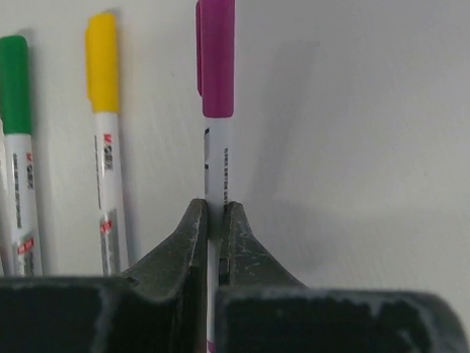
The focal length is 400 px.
> Of the purple pen cap seen at (215, 20) or the yellow cap seen at (100, 32), which one would someone be wrong to call the one on the left in this photo?
the purple pen cap
> Which side of the yellow cap seen at (100, 32) needs a block so the purple pen cap seen at (215, 20) can't slide sideways into it, left or right, from the camera's view?
right
